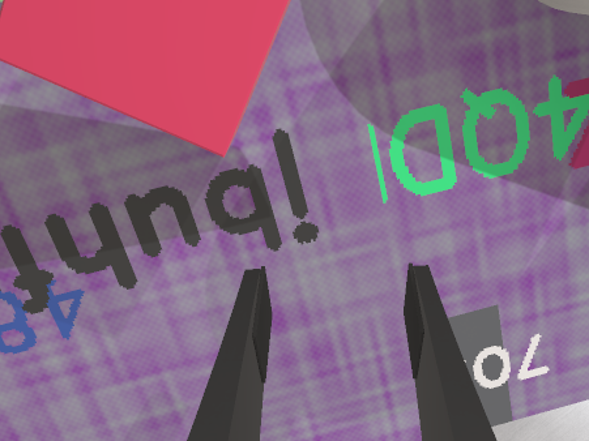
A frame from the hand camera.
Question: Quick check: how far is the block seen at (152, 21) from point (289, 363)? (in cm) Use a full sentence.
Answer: Measured in 3D, the distance from the block seen at (152, 21) to point (289, 363) is 11.0 centimetres.

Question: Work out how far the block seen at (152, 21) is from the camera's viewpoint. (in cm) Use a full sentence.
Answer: The depth of the block seen at (152, 21) is 9.5 centimetres.

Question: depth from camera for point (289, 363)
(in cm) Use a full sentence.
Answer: Point (289, 363) sits 16.5 centimetres from the camera.

